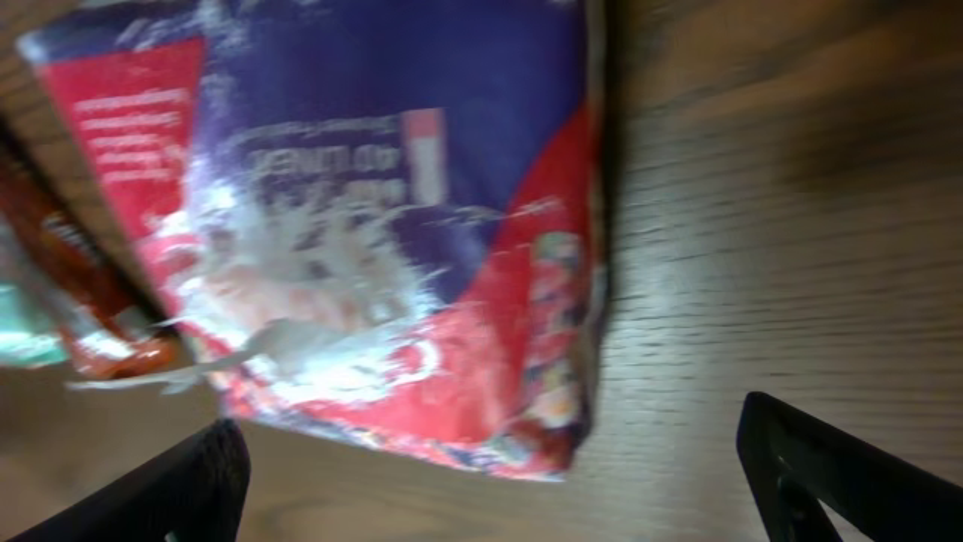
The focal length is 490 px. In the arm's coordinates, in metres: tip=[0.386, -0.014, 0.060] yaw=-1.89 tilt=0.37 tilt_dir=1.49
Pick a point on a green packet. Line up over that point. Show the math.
Green packet: at (32, 348)
Going straight down, the gripper lands at: (513, 370)
Gap right in the picture ≈ -0.266 m
Gap up in the picture ≈ -0.085 m, after correcting for the viewing angle (in raw pixels, the point is above the landing spot)
Picture right, in the arm's axes = (cos(yaw), sin(yaw)) = (cos(-1.89), sin(-1.89)) = (-0.314, -0.949)
Picture up, in the arm's axes = (-sin(yaw), cos(yaw)) = (0.949, -0.314)
Move = gap right × picture right + gap up × picture up = -0.266 × (-0.314, -0.949) + (-0.085) × (0.949, -0.314) = (0.003, 0.279) m
Goal = tip + move = (0.386, -0.014) + (0.003, 0.279) = (0.389, 0.265) m
Length of the move = √(0.003² + 0.279²) = 0.279 m
Already lined up (within 0.02 m)? 0.279 ≥ 0.02, so no
